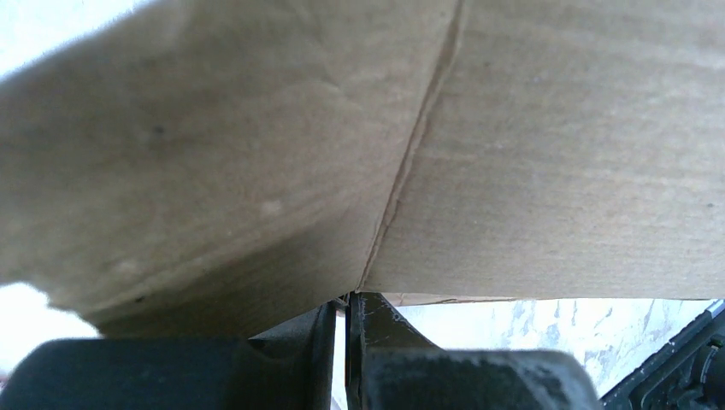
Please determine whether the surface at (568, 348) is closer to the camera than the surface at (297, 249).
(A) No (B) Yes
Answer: A
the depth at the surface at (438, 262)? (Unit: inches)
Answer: 4 inches
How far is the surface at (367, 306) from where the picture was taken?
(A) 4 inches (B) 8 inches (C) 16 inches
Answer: A
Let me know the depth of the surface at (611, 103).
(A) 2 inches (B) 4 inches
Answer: A
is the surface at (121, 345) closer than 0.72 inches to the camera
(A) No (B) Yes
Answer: A
